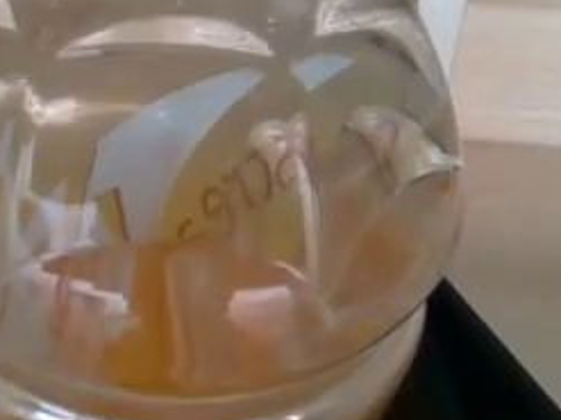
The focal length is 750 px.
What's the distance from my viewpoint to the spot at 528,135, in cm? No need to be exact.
47

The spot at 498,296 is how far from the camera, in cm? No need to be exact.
36

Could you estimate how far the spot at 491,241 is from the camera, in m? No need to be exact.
0.39

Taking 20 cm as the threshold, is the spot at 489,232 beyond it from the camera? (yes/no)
Yes

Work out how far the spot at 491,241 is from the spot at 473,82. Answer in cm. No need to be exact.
11

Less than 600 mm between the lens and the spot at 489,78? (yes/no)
Yes

